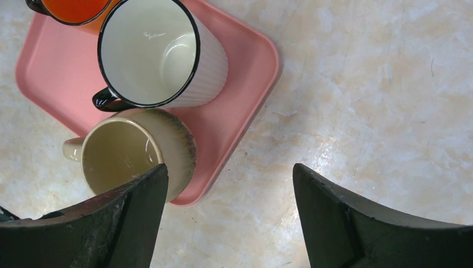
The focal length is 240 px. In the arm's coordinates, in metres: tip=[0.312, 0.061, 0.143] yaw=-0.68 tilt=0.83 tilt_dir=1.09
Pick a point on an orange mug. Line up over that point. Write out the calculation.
Orange mug: at (79, 13)
Going straight down, the gripper lands at: (255, 147)
Offset right in the image ~ -0.155 m
Offset up in the image ~ 0.127 m
Image right, in the arm's axes = (cos(yaw), sin(yaw)) = (cos(-0.68), sin(-0.68)) = (0.778, -0.629)
Image up, in the arm's axes = (-sin(yaw), cos(yaw)) = (0.629, 0.778)
Move = offset right * image right + offset up * image up = -0.155 * (0.778, -0.629) + 0.127 * (0.629, 0.778) = (-0.041, 0.196) m
New position = tip + move = (0.312, 0.061) + (-0.041, 0.196) = (0.271, 0.257) m
Distance to move = sqrt((-0.041)**2 + 0.196**2) = 0.200 m
Lined up to begin with (within 0.02 m)? 0.200 >= 0.02, so no
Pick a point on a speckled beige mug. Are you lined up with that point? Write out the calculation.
Speckled beige mug: at (160, 139)
Going straight down, the gripper lands at: (255, 147)
Offset right in the image ~ -0.071 m
Offset up in the image ~ 0.013 m
Image right, in the arm's axes = (cos(yaw), sin(yaw)) = (cos(-0.68), sin(-0.68)) = (0.778, -0.629)
Image up, in the arm's axes = (-sin(yaw), cos(yaw)) = (0.629, 0.778)
Move = offset right * image right + offset up * image up = -0.071 * (0.778, -0.629) + 0.013 * (0.629, 0.778) = (-0.047, 0.055) m
New position = tip + move = (0.312, 0.061) + (-0.047, 0.055) = (0.265, 0.116) m
Distance to move = sqrt((-0.047)**2 + 0.055**2) = 0.072 m
Lined up (within 0.02 m)? 0.072 >= 0.02, so no
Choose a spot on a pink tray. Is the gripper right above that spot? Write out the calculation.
Pink tray: at (59, 80)
Going straight down, the gripper lands at: (255, 147)
Offset right in the image ~ -0.266 m
Offset up in the image ~ 0.082 m
Image right, in the arm's axes = (cos(yaw), sin(yaw)) = (cos(-0.68), sin(-0.68)) = (0.778, -0.629)
Image up, in the arm's axes = (-sin(yaw), cos(yaw)) = (0.629, 0.778)
Move = offset right * image right + offset up * image up = -0.266 * (0.778, -0.629) + 0.082 * (0.629, 0.778) = (-0.155, 0.231) m
New position = tip + move = (0.312, 0.061) + (-0.155, 0.231) = (0.157, 0.292) m
Distance to move = sqrt((-0.155)**2 + 0.231**2) = 0.278 m
Lined up (within 0.02 m)? 0.278 >= 0.02, so no
